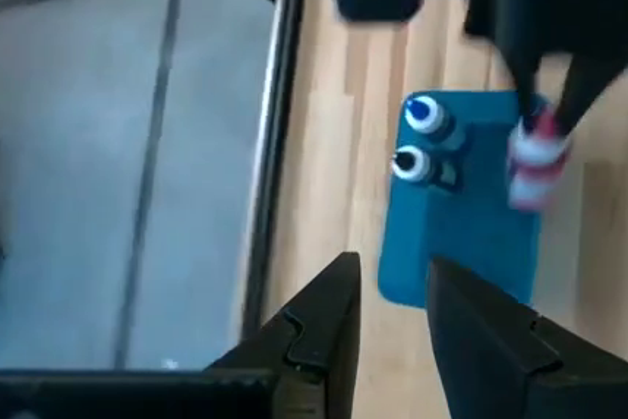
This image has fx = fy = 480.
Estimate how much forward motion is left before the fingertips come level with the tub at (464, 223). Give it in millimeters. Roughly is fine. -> 305
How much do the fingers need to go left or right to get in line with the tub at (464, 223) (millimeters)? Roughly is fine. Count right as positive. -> 87
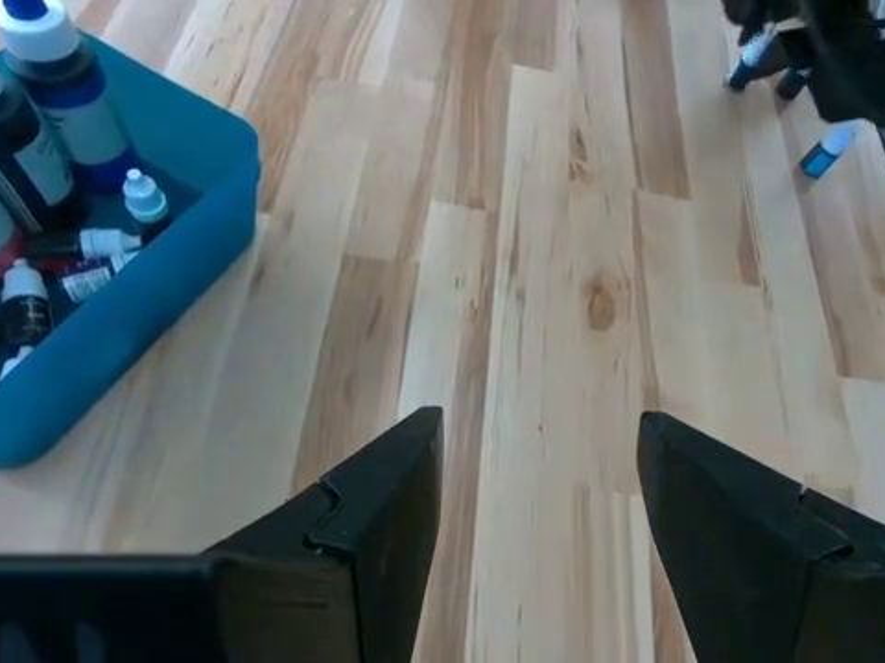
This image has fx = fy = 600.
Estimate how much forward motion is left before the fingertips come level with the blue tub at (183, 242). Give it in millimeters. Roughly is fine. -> 170
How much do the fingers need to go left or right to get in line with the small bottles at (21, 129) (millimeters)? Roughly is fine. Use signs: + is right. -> -221
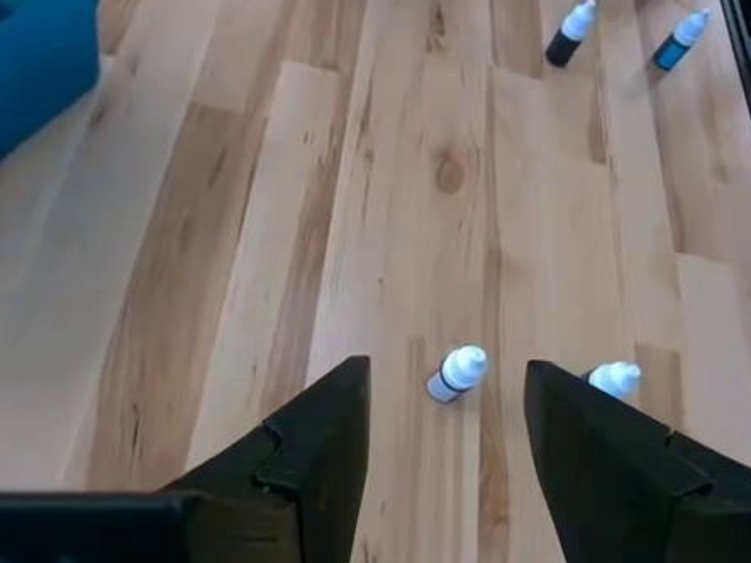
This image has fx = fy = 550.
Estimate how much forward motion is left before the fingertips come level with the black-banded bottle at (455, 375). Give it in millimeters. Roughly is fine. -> 124
